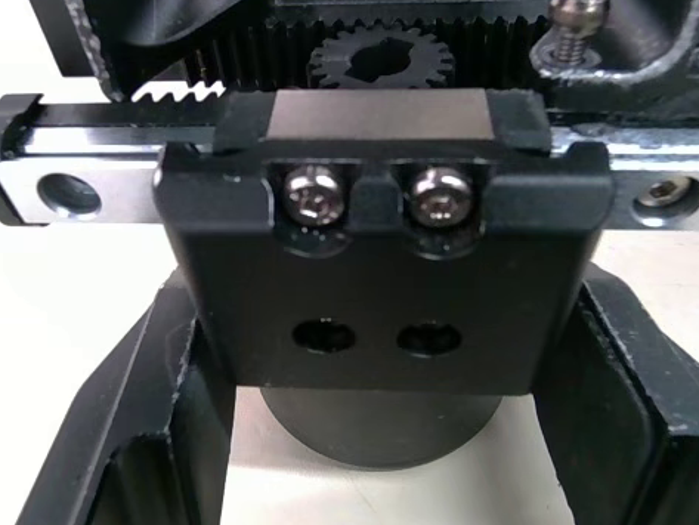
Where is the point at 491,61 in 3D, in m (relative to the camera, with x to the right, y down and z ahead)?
(0.017, -0.025, 0.071)

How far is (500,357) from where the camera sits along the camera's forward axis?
0.204ft

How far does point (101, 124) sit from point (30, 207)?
1.3 centimetres

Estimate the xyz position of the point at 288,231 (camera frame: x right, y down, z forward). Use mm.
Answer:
(-6, -3, 54)

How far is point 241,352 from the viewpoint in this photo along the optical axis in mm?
64

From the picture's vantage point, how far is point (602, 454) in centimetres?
6.8

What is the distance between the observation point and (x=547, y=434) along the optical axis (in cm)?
8.0

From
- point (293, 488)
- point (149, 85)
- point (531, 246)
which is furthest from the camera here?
point (293, 488)

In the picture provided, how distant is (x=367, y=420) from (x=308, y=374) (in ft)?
0.065

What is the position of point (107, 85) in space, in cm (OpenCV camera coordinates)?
(-2.6, -1.9, 6.2)

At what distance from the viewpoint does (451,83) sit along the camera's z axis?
0.063 meters

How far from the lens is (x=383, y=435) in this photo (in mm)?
86

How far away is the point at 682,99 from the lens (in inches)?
2.29

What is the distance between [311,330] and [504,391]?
23mm

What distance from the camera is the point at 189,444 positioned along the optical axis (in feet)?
0.210

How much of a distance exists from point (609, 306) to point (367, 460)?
1.80 inches

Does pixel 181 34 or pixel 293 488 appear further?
pixel 293 488

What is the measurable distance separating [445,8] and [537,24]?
1.1 centimetres

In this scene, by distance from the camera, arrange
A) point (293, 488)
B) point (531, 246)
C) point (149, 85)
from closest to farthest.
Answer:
point (531, 246), point (149, 85), point (293, 488)

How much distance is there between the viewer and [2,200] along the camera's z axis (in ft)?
0.206

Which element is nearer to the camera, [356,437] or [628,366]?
[628,366]

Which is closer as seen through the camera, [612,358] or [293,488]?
[612,358]
